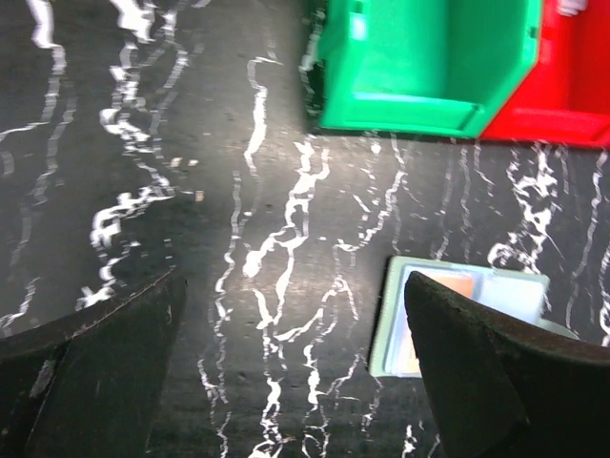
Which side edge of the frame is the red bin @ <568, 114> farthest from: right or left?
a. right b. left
b.
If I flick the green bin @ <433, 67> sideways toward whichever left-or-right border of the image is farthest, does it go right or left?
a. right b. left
b.
